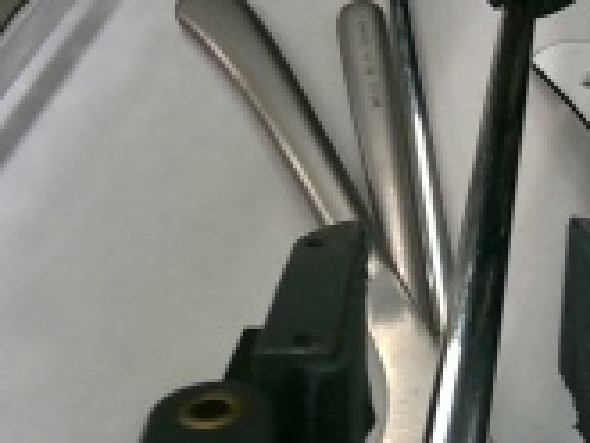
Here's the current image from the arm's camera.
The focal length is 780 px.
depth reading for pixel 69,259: 19.3 centimeters
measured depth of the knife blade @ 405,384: 15.8 centimeters
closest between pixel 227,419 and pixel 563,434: pixel 227,419
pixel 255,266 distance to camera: 18.3 centimeters
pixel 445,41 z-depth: 20.4 centimeters
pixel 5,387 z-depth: 18.1 centimeters
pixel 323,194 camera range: 18.3 centimeters
